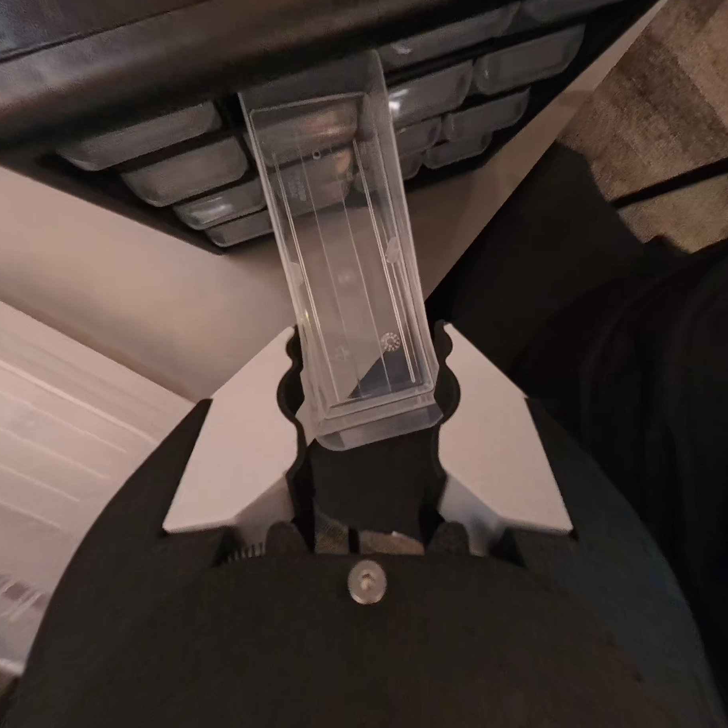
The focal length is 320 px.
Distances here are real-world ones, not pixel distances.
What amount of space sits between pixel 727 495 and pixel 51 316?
0.514 m

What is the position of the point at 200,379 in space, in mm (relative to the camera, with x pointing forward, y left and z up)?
(318, 161, -15)

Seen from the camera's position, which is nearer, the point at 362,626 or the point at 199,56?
the point at 362,626

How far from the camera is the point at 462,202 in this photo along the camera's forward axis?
0.309m

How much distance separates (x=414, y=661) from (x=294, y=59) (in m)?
0.149

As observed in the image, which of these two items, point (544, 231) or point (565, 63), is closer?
point (565, 63)

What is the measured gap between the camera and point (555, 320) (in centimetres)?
33.6

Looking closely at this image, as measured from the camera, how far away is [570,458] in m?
0.073

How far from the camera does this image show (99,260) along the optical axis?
0.955 feet

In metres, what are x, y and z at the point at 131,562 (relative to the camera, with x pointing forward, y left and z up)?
(0.056, 0.040, -0.034)

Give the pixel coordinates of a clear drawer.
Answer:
(343, 242)

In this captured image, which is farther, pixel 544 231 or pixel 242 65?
pixel 544 231

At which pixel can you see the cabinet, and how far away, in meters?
(112, 60), 0.088 meters

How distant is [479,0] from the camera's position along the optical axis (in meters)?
0.100

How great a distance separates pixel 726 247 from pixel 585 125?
1.036m

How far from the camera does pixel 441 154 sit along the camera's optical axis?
24.7 centimetres

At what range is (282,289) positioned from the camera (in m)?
0.309

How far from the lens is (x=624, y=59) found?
917mm

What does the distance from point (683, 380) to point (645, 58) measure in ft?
4.332
